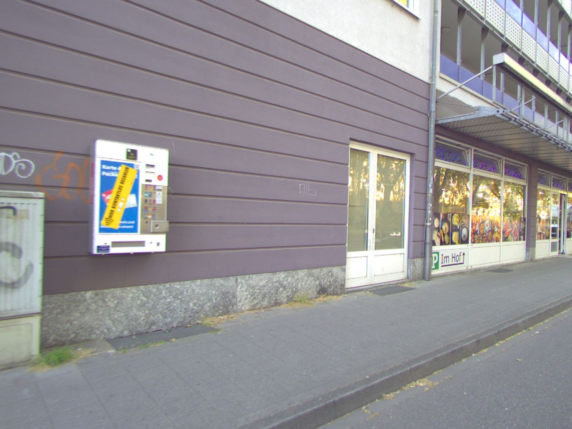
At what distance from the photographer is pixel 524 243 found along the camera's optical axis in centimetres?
1156

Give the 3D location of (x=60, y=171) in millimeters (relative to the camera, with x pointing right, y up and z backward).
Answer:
(-2072, 379, -3784)

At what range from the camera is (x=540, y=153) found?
37.1 ft

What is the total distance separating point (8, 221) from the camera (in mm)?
3278

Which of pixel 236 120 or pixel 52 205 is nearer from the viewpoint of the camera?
pixel 52 205

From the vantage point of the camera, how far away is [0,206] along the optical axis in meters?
3.22

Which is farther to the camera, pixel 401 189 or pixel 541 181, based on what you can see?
pixel 541 181

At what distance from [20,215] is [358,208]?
4780mm

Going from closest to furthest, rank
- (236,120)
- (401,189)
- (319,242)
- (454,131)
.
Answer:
(236,120), (319,242), (401,189), (454,131)

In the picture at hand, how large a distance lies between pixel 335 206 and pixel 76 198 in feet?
11.7

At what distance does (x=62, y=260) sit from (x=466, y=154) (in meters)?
8.81

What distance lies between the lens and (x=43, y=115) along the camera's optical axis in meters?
3.68

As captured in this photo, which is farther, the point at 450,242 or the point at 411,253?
the point at 450,242

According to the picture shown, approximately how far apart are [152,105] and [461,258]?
7.58m

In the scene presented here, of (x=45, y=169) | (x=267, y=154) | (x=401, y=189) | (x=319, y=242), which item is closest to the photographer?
(x=45, y=169)

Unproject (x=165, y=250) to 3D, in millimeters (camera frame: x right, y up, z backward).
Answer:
(-1309, -383, -4414)

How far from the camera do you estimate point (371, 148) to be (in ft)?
22.3

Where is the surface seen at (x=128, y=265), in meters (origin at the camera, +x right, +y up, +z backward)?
(-1.61, -0.50, -4.16)

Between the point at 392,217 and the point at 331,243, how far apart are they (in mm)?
1860

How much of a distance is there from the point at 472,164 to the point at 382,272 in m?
5.90

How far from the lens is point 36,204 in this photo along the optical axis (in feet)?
11.1

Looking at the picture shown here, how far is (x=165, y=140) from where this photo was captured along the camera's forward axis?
14.4 feet

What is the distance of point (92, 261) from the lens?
395 centimetres
